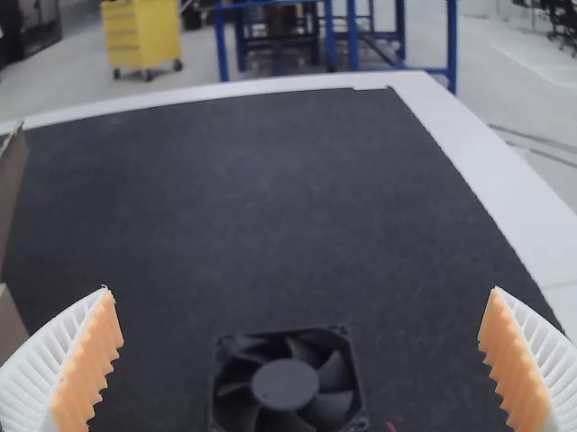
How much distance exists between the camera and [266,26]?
4024mm

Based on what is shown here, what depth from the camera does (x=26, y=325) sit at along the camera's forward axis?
0.392 meters

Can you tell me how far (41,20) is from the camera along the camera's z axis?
5.655 m

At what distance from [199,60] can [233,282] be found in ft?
14.757

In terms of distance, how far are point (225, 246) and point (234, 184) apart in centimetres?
14.1

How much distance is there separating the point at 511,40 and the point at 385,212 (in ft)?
18.742

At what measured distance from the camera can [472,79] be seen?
3.910m

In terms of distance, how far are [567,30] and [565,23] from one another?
38.2 centimetres

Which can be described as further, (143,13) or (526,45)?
(526,45)

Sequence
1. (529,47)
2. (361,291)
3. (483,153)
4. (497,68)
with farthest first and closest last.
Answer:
(529,47)
(497,68)
(483,153)
(361,291)

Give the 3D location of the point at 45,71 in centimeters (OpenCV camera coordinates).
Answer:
(-305.0, -190.0, 504.7)

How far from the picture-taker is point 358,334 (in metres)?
0.374

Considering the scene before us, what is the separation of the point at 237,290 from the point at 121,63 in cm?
427.2

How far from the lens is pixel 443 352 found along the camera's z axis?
1.141 feet

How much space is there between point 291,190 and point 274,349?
0.942 feet

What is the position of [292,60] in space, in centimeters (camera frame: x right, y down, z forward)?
(-2.5, -145.5, 414.6)

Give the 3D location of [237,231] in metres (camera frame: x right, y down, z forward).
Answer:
(-0.060, 0.005, 0.515)

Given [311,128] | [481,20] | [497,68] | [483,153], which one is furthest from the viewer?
[481,20]

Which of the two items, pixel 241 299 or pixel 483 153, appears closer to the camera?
pixel 241 299

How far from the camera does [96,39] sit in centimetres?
595.5

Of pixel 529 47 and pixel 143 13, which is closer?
pixel 143 13

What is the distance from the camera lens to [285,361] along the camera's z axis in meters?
0.316

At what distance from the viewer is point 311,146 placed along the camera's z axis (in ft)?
2.334
